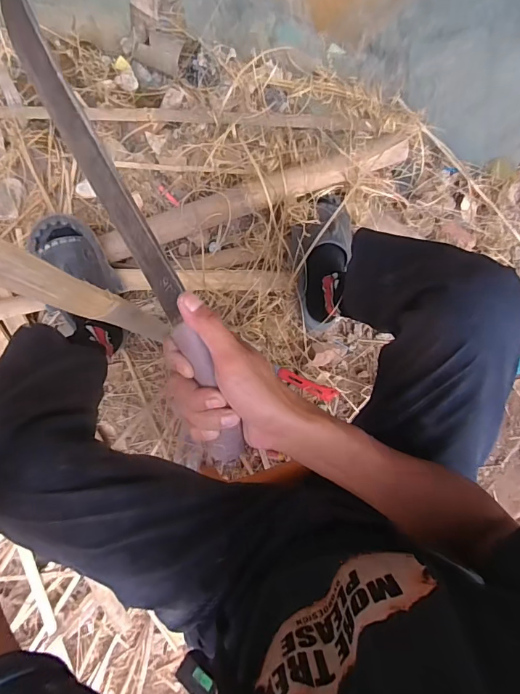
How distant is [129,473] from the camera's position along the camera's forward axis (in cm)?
45.7

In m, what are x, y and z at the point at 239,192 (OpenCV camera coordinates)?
(-0.041, -0.306, 0.825)

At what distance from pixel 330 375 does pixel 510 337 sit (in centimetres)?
56.9

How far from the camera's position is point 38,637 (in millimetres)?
805

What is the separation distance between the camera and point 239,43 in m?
0.964

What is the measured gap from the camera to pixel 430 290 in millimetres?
441

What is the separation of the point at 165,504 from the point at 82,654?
63.1cm

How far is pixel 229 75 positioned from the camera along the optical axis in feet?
3.020

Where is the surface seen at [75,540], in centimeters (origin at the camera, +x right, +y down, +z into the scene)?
(-18.6, 19.5, 41.8)

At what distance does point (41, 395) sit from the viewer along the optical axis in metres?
0.487

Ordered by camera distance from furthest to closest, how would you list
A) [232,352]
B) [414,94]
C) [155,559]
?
1. [414,94]
2. [155,559]
3. [232,352]

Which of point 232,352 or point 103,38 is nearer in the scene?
point 232,352

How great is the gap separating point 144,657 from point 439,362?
0.875m

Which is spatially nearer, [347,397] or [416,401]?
[416,401]

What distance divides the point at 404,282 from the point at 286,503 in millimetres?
320

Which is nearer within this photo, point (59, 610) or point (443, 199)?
point (59, 610)

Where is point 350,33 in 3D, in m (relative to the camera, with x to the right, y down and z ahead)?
(0.190, -0.659, 0.873)

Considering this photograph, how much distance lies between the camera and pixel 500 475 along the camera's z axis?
932 millimetres

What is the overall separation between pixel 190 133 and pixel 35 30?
2.155ft

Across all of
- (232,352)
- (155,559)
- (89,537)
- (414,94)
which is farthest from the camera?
(414,94)

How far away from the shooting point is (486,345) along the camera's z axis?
381mm

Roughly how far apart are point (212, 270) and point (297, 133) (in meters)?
0.352

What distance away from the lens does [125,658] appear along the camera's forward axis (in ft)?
2.813
